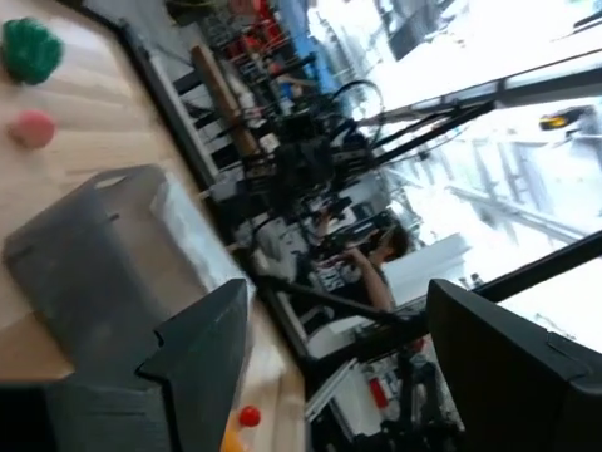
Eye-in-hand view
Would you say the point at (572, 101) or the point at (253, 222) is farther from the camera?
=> The point at (572, 101)
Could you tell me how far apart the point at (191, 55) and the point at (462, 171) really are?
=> Roughly 349 cm
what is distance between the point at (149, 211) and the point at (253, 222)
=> Roughly 28 cm
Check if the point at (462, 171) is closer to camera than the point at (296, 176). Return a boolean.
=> False
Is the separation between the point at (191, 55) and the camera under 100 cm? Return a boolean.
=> False
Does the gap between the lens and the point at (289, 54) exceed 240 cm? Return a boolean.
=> True
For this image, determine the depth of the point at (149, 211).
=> Roughly 51 cm
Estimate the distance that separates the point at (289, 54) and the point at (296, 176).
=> Roughly 439 cm
